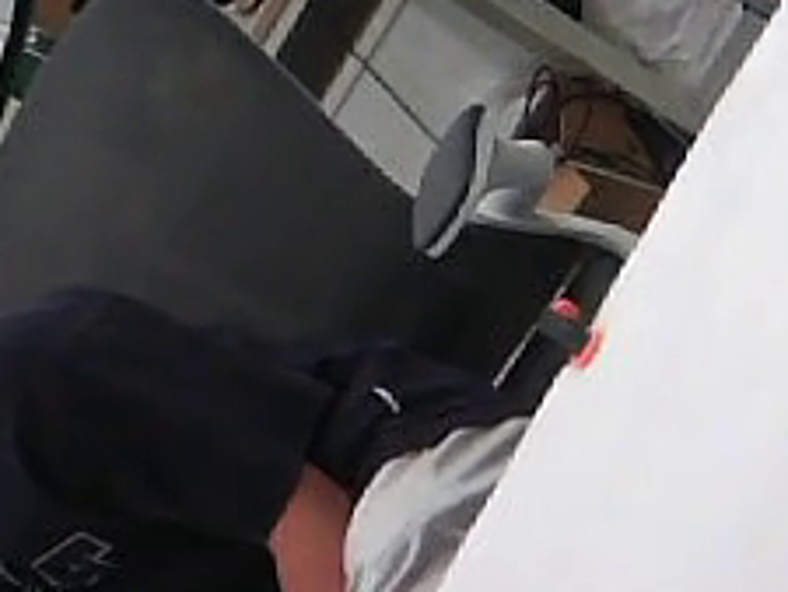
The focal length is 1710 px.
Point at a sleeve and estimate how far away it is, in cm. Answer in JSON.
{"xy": [159, 418], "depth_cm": 136.0}
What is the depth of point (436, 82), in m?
2.736
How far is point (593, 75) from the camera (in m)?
2.467
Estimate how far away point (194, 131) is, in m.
1.573
